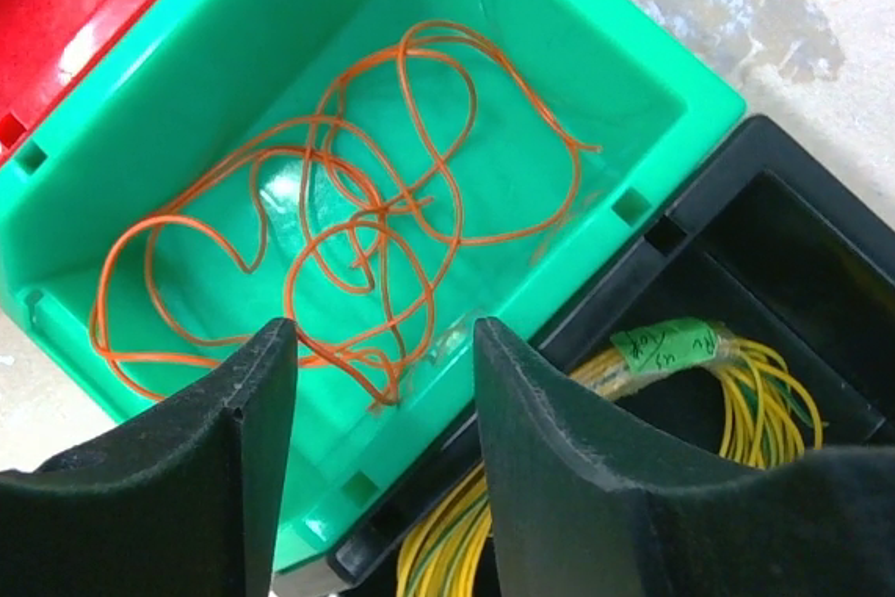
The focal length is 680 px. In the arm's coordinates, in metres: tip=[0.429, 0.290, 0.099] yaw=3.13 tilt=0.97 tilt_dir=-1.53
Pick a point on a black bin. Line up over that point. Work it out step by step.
Black bin: pixel (842, 249)
Going straight down, the gripper lands at: (406, 322)
Offset right in the image ≈ 0.102 m
Offset up in the image ≈ 0.017 m
Image right, in the arm's axes = (cos(yaw), sin(yaw)) = (cos(3.13), sin(3.13)) = (-1.000, 0.012)
Image up, in the arm's axes = (-sin(yaw), cos(yaw)) = (-0.012, -1.000)
Move = offset right × image right + offset up × image up = 0.102 × (-1.000, 0.012) + 0.017 × (-0.012, -1.000) = (-0.102, -0.016) m
Goal = tip + move = (0.429, 0.290) + (-0.102, -0.016) = (0.327, 0.274) m
Distance to move = √((-0.102)² + (-0.016)²) = 0.103 m
Lined up before the move (within 0.02 m)? 0.103 ≥ 0.02, so no
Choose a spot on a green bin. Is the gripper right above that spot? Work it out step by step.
Green bin: pixel (560, 14)
Going straight down, the gripper lands at: (406, 322)
Offset right in the image ≈ 0.042 m
Offset up in the image ≈ 0.073 m
Image right, in the arm's axes = (cos(yaw), sin(yaw)) = (cos(3.13), sin(3.13)) = (-1.000, 0.012)
Image up, in the arm's axes = (-sin(yaw), cos(yaw)) = (-0.012, -1.000)
Move = offset right × image right + offset up × image up = 0.042 × (-1.000, 0.012) + 0.073 × (-0.012, -1.000) = (-0.043, -0.072) m
Goal = tip + move = (0.429, 0.290) + (-0.043, -0.072) = (0.386, 0.218) m
Distance to move = √((-0.043)² + (-0.072)²) = 0.084 m
Lined up (within 0.02 m)? 0.084 ≥ 0.02, so no
